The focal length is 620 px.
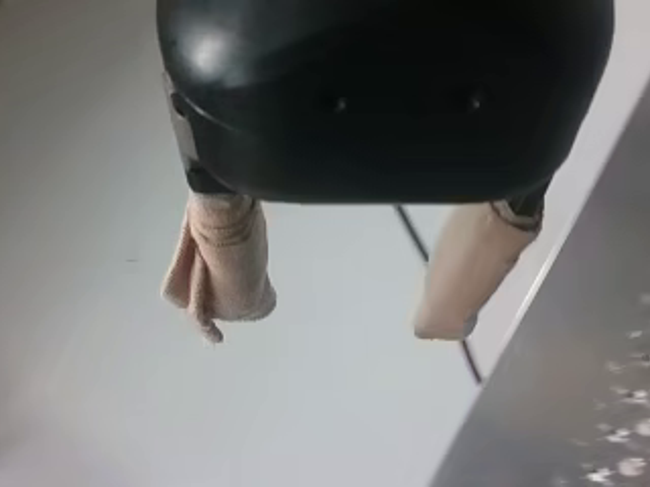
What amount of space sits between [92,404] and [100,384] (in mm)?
40

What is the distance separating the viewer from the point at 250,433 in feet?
3.503

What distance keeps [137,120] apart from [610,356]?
1.451 meters

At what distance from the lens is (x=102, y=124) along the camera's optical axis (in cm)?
159.4

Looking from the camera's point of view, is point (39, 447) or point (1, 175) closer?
point (39, 447)

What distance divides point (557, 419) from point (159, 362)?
1003 mm

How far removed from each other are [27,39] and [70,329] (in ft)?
3.577

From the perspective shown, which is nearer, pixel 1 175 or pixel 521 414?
pixel 521 414

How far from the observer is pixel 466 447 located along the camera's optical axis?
0.295m

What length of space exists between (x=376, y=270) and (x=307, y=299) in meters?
0.141

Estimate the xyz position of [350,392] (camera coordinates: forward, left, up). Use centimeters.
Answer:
(105.7, -4.4, -25.7)

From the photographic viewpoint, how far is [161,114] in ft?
5.078

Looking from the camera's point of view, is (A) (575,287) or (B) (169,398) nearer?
(A) (575,287)

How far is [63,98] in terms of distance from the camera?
5.579 feet

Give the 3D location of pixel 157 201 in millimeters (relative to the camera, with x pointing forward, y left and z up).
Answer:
(1399, 380, 94)

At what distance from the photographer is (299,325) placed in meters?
1.145

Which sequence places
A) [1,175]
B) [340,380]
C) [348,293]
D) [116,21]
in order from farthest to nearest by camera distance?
[116,21]
[1,175]
[348,293]
[340,380]

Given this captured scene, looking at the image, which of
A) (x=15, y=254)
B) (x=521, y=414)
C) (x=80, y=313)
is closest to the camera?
(x=521, y=414)

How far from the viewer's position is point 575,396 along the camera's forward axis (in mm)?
293

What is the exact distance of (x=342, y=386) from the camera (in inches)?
41.99

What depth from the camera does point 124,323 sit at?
1.251m

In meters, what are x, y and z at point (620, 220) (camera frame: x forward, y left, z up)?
(0.333, -0.157, 0.012)

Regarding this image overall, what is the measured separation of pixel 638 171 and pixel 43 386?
3.914ft
